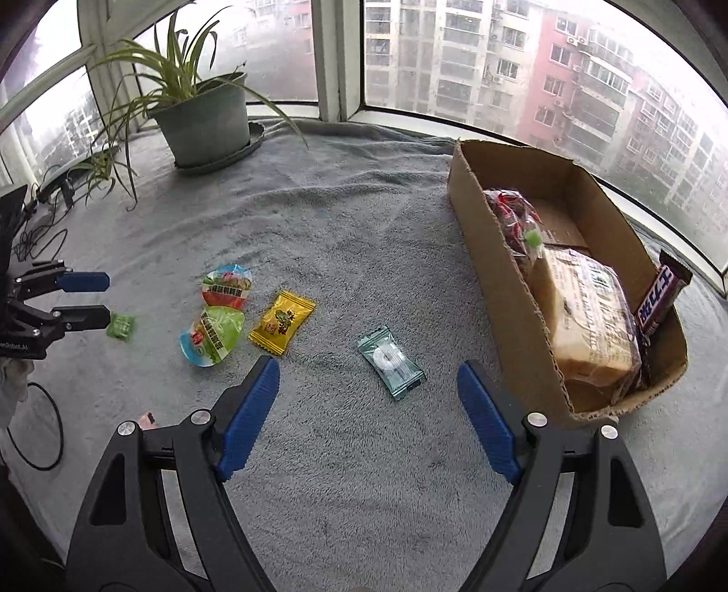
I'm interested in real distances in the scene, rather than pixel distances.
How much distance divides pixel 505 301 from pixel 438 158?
0.232m

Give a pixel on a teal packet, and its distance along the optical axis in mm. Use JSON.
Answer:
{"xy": [391, 361], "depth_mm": 172}

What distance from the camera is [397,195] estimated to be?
0.277m

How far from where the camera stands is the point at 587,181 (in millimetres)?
226

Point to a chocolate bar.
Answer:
(659, 296)

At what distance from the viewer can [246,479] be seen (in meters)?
0.130

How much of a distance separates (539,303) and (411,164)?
0.225 metres

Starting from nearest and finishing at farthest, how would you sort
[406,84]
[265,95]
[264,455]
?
[264,455], [406,84], [265,95]

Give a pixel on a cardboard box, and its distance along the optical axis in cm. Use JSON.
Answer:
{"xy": [478, 218], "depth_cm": 19.4}

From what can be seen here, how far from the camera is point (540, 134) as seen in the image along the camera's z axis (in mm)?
300

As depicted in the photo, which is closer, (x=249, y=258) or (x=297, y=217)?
(x=249, y=258)

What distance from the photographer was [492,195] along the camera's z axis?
21.5cm

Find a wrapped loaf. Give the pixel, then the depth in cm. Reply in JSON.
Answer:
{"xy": [587, 313], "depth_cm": 14.1}

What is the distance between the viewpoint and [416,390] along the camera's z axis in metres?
0.165

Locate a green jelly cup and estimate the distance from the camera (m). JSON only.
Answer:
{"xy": [211, 336], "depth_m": 0.167}

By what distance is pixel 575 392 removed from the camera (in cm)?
14.9

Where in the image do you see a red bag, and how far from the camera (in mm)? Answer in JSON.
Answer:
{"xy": [514, 213], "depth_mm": 194}

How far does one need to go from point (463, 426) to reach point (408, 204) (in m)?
0.205

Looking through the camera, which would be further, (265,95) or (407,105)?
(265,95)

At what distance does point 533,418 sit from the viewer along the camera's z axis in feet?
0.224

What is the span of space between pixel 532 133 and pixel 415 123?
17.6cm

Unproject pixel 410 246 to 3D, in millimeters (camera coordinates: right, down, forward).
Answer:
(38, -35, 234)

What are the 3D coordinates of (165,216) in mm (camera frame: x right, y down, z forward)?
(-245, -87, 273)
